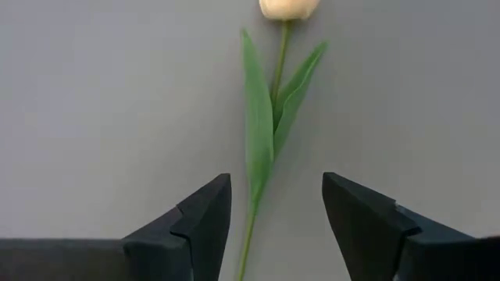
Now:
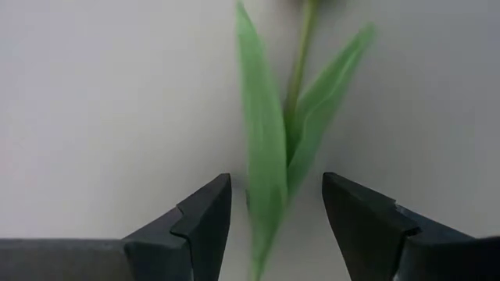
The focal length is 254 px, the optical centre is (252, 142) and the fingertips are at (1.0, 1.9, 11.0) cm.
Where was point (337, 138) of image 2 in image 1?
[308, 131]
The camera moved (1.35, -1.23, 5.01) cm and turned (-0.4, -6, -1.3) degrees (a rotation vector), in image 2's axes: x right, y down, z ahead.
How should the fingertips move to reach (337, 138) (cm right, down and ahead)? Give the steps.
Same point in image 1: (308, 131)
Lens distortion: small
Corrected for the turn = (308, 131) rotated by (0.4, 6, 1.3) degrees = (337, 130)
Shift in y = 130 - 138 = -8 px, too small to triangulate
Estimated depth: about 11.1 cm
Right of the camera = (x - centre x) * depth / focal length = (337 - 252) * 11.1 / 254 = 3.7 cm
Down from the camera = (y - centre y) * depth / focal length = (138 - 142) * 11.1 / 254 = -0.2 cm
From the fingertips = (right, down, depth) - fingertips = (3.7, -0.2, 11.1) - (1.0, 1.9, 11.0) = (2.7, -2.1, 0.1) cm
Would closing now pinch that exact spot? no
